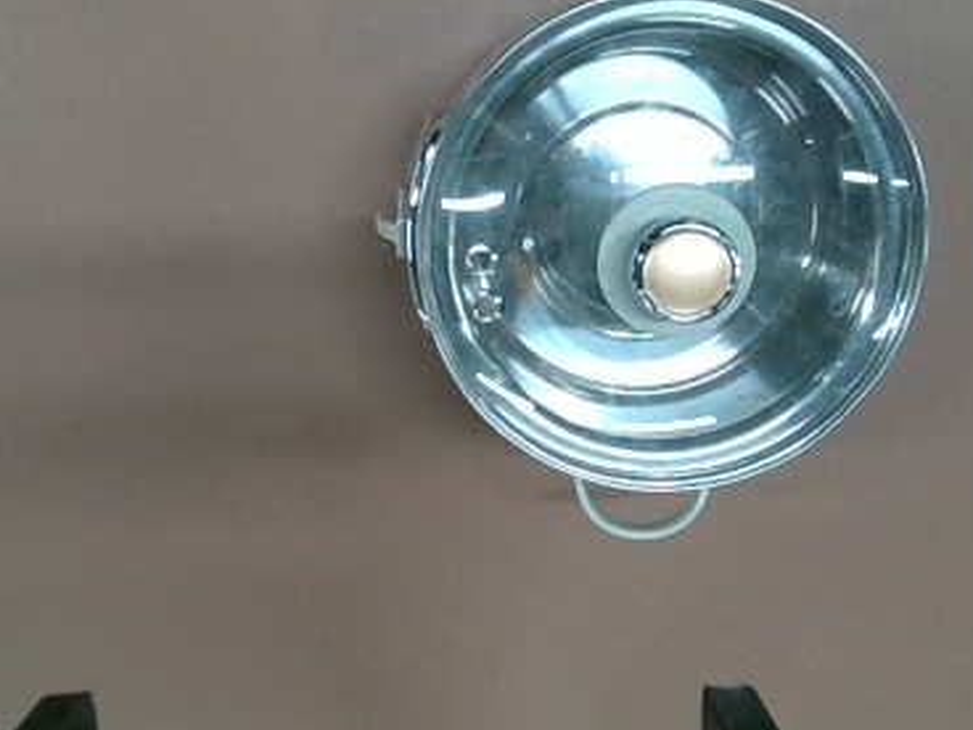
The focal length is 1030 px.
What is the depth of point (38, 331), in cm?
63.8
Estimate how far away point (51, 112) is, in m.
0.606
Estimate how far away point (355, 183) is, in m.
0.610
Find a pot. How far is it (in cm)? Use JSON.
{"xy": [659, 223], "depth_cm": 44.1}
